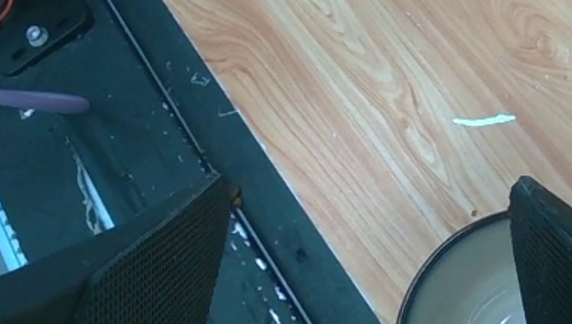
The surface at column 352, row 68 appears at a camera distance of 38.6 cm.
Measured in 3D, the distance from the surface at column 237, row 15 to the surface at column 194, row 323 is 31.8 cm.
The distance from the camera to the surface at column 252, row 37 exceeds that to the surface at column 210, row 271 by 27.4 cm.
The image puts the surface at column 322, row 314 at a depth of 35.6 cm.
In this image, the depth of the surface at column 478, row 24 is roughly 36.7 cm.
